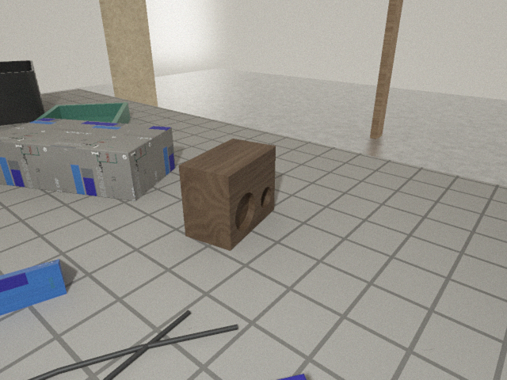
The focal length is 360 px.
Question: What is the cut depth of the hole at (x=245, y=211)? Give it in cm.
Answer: 0.6

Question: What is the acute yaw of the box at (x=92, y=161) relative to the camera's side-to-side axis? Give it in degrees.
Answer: 14

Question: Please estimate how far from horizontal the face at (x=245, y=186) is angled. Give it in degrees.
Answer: 90

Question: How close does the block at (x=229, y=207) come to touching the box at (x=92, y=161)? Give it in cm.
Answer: 8.3

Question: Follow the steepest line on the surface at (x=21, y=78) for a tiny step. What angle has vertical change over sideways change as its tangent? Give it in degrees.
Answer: 90

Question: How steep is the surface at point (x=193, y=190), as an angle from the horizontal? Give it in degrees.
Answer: 90

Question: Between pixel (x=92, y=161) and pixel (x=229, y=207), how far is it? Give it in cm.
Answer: 16.9

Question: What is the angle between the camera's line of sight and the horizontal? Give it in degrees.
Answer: 25

